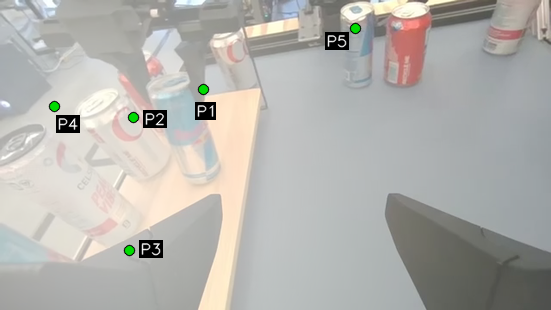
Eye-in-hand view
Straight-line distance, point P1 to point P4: 2.830 meters.
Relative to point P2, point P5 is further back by 0.083 meters.
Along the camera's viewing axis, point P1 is 0.309 meters out.
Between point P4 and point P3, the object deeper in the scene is point P4.
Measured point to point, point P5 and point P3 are 0.461 meters apart.
